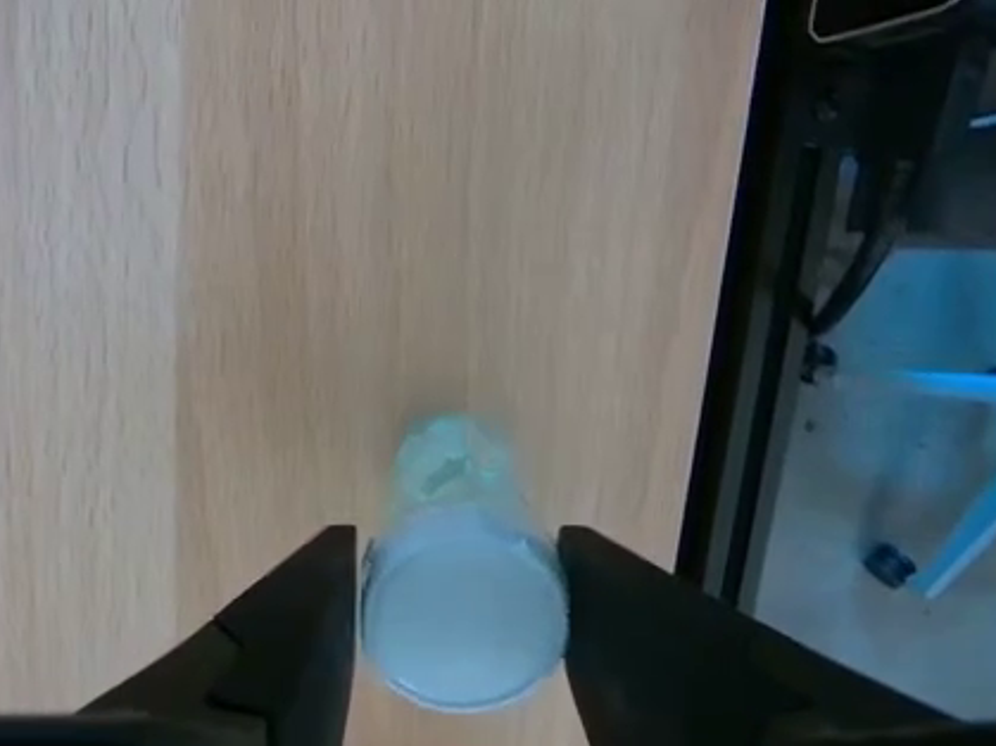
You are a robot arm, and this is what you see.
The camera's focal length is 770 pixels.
Q: Estimate depth: the white-capped bottle at pixel (459,616). Tell me briefly.
A: About 96 millimetres.
